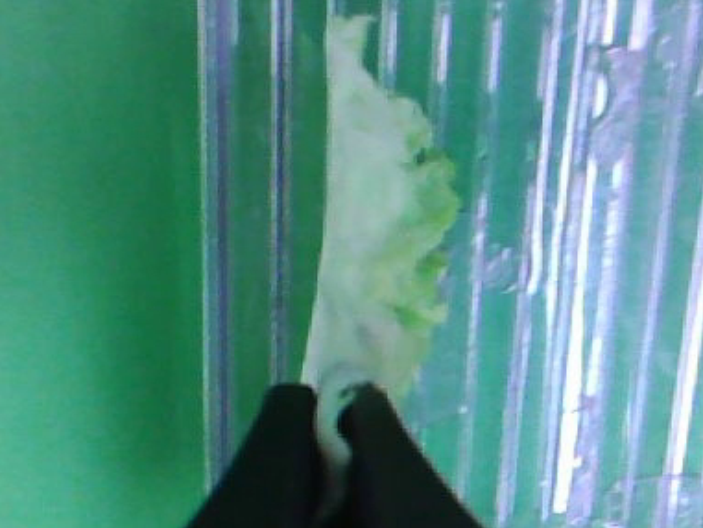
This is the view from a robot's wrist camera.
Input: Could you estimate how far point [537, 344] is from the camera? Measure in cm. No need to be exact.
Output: around 21 centimeters
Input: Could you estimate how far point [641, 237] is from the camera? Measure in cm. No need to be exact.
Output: around 21 centimeters
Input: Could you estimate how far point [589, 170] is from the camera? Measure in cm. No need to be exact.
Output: around 20 centimeters
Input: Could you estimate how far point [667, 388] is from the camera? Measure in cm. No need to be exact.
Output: around 23 centimeters
